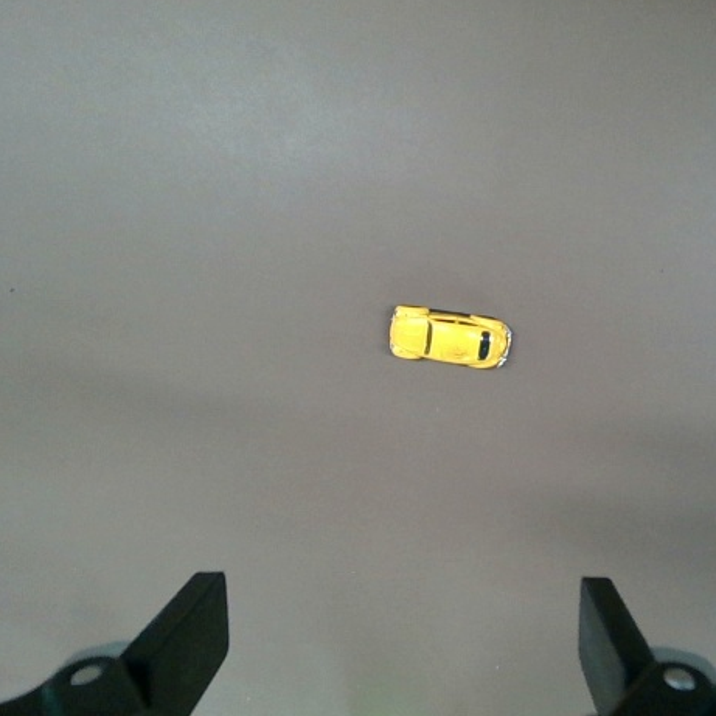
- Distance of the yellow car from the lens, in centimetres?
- 52.7 cm or so.
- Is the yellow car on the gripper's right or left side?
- Pretty sure it's right.
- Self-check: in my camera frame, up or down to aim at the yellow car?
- Should be up.
